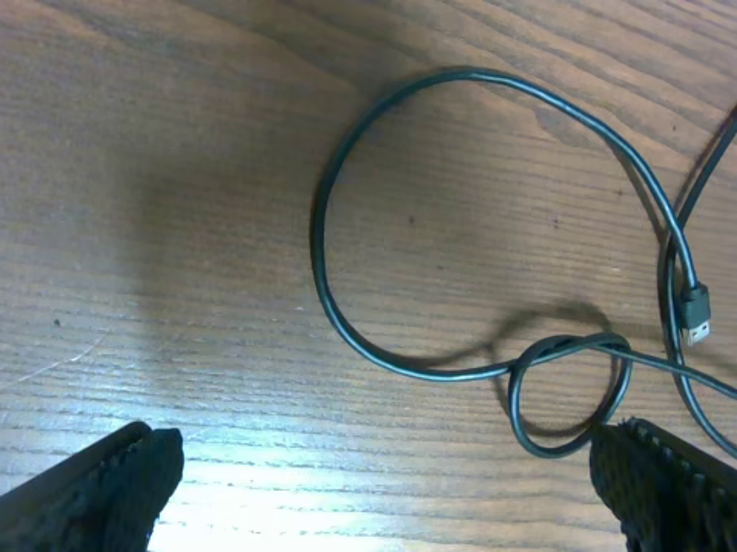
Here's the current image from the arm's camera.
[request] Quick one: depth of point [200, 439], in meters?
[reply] 0.176 m
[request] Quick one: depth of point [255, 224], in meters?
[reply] 0.182 m
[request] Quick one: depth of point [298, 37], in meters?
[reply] 0.186 m
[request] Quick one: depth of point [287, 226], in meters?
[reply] 0.185 m
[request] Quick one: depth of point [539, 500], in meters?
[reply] 0.214 m
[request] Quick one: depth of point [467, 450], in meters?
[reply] 0.204 m
